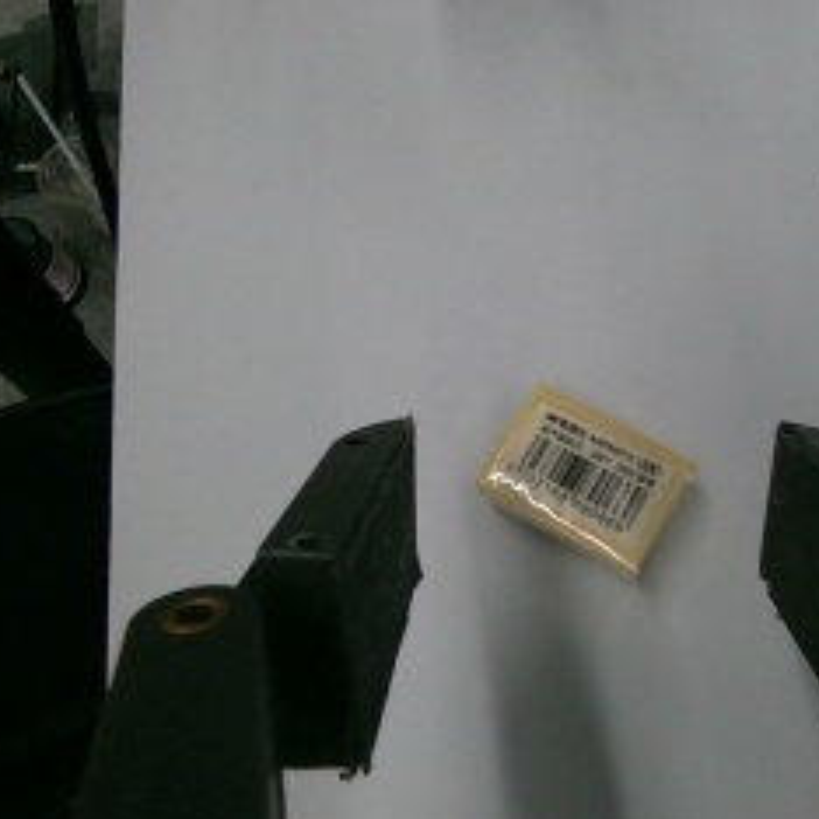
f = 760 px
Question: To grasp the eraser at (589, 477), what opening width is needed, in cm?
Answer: 3.1 cm

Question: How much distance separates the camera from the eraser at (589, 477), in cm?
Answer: Close to 13.2 cm.

